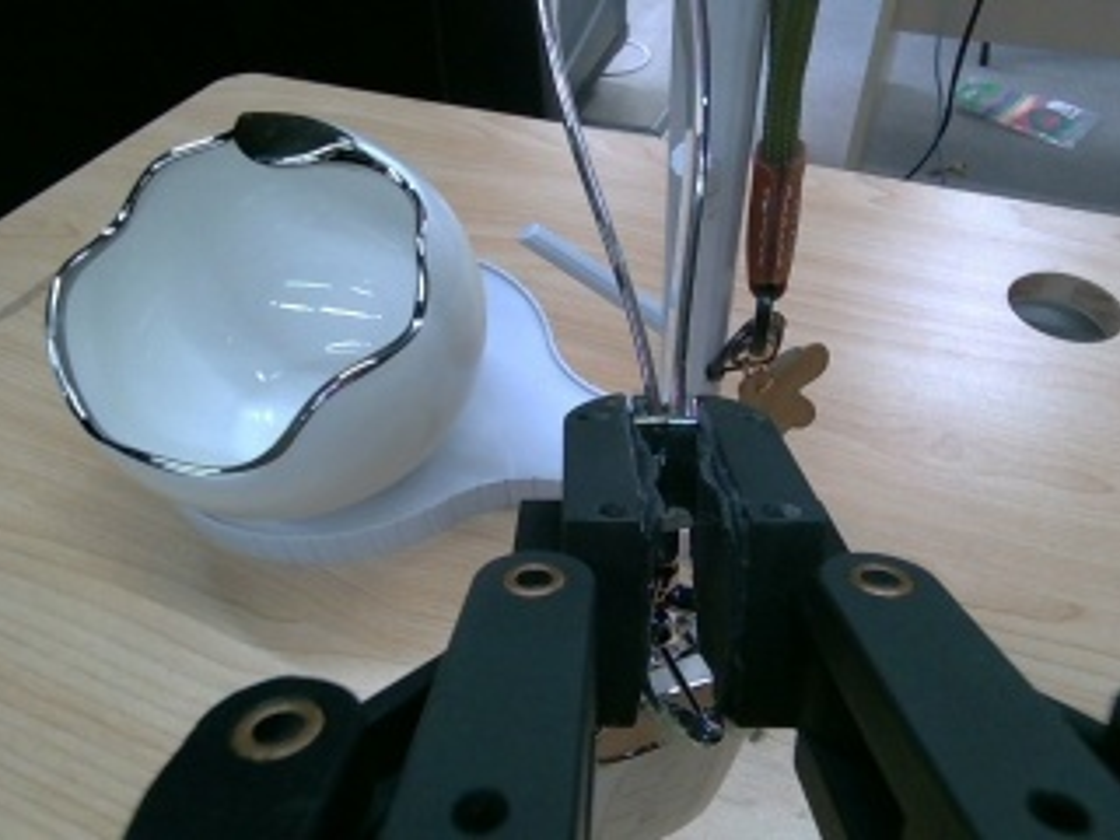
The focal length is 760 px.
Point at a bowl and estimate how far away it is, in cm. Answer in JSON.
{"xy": [264, 306], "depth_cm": 28.9}
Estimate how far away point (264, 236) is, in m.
0.279
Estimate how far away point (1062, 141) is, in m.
1.649
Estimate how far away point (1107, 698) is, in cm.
22.6
